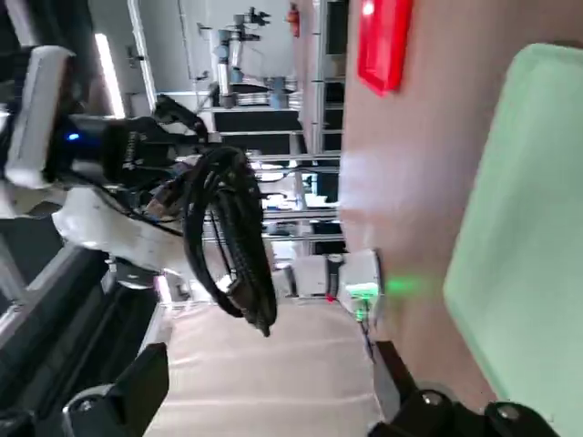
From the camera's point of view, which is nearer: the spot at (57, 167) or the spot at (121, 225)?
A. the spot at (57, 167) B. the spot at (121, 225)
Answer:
A
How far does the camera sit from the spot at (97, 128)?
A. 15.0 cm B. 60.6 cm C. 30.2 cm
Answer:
C
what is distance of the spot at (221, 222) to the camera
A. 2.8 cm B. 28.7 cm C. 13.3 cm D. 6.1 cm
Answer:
B
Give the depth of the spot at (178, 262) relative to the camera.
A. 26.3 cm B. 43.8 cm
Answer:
B
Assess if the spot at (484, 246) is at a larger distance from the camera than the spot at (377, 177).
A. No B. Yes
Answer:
A
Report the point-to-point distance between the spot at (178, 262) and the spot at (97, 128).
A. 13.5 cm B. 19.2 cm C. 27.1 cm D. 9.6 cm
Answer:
B
